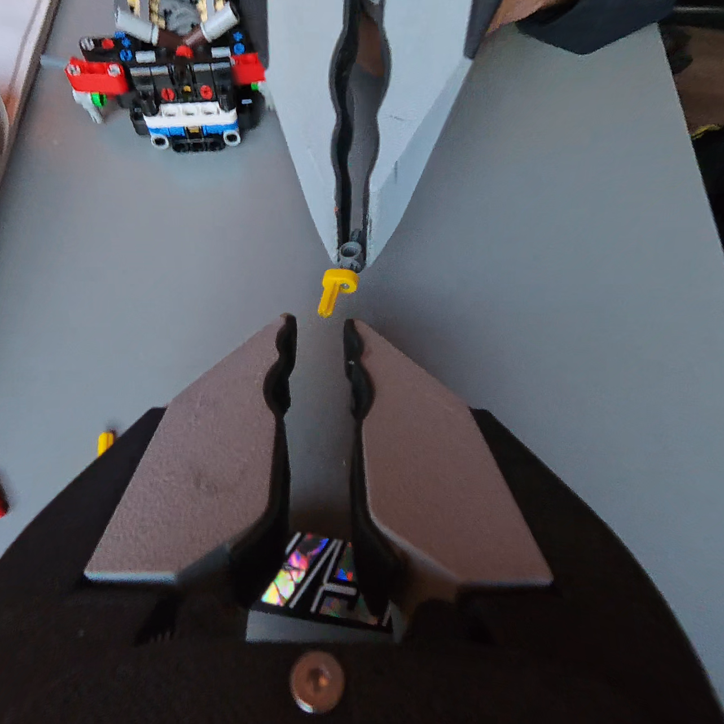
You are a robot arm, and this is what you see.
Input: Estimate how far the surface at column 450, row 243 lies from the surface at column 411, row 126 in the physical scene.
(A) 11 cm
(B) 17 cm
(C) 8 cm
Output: (C) 8 cm
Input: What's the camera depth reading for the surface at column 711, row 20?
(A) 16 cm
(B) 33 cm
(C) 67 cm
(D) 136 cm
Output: (B) 33 cm
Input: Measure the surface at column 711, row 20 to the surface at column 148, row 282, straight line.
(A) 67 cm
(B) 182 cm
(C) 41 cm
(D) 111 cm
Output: (C) 41 cm
